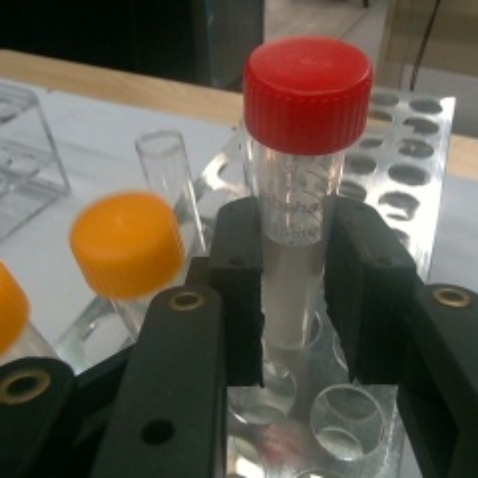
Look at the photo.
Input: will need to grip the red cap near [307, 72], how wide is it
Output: 1.9cm.
